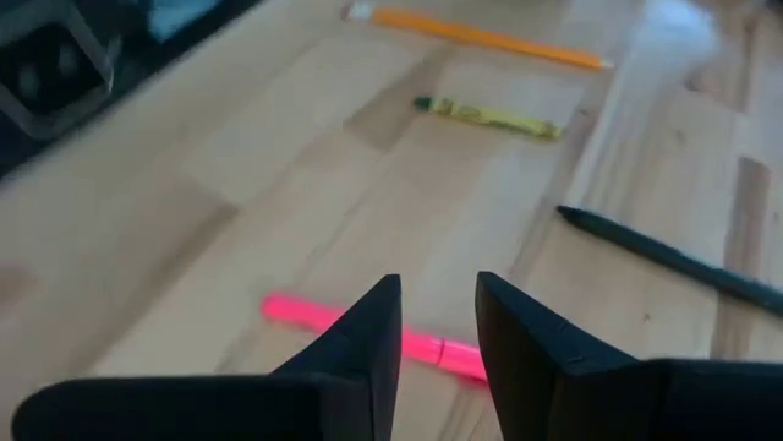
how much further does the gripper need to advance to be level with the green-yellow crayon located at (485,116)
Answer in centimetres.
Roughly 14.2 centimetres.

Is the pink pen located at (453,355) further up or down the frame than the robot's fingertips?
In the frame, the pink pen located at (453,355) appears further down.

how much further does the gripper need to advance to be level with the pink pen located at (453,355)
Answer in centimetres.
Roughly 4.2 centimetres.

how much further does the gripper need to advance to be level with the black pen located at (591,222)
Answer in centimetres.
Roughly 9.5 centimetres.

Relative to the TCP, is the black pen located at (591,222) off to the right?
Yes.

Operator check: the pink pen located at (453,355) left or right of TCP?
Should be right.

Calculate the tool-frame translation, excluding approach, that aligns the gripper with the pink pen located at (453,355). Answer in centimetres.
To line the gripper up with the pink pen located at (453,355) in its own frame, it should move 1.3 centimetres to the right and 5.5 centimetres down.

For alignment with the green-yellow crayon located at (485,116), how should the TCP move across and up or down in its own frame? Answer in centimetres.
The in-plane displacement from the gripper axis to the green-yellow crayon located at (485,116) amounts to 4.0 centimetres to the right and 3.3 centimetres up.

